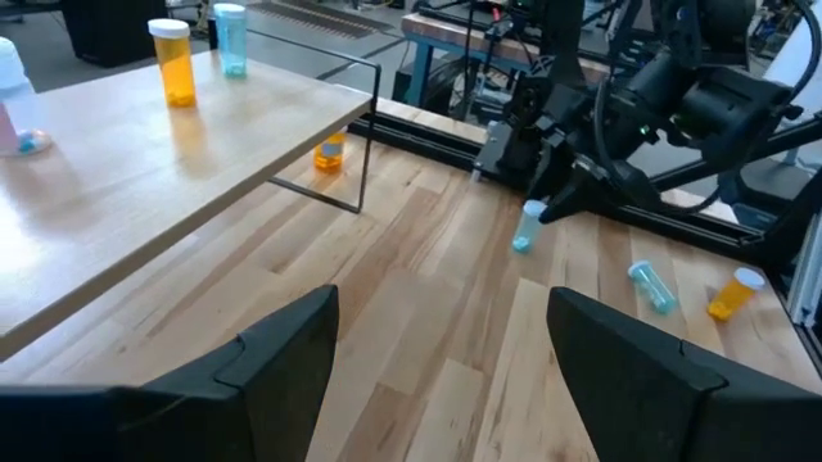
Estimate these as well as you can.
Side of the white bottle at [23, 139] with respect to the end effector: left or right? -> left
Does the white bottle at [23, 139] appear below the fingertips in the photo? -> no
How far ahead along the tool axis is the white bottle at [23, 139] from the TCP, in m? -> 0.159 meters
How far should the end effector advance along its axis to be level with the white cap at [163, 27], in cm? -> 24.2 centimeters
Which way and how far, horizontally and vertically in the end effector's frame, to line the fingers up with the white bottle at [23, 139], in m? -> 0.249 meters to the left and 0.024 meters up
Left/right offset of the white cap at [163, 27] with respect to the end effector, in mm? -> 197 millimeters to the left
